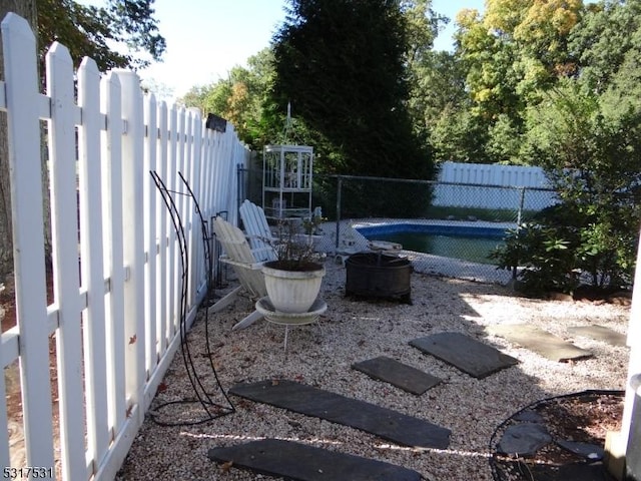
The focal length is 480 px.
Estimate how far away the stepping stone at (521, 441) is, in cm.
252.0
